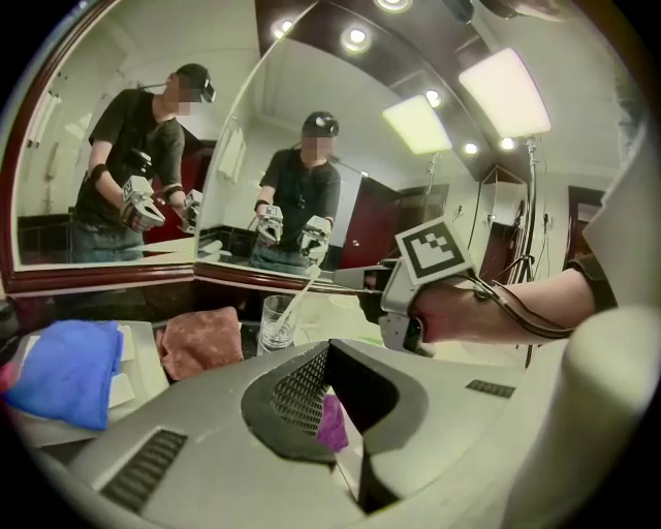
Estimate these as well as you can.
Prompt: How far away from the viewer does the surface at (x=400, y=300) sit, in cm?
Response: Roughly 15.0 centimetres

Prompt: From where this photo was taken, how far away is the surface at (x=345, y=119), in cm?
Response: Roughly 119.4 centimetres

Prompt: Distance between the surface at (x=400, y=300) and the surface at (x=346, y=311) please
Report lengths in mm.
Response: Roughly 220 millimetres

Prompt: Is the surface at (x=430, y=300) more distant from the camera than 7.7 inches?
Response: No

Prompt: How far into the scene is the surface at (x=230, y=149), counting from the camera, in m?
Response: Roughly 0.851 metres

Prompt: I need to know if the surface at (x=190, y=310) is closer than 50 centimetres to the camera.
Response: Yes

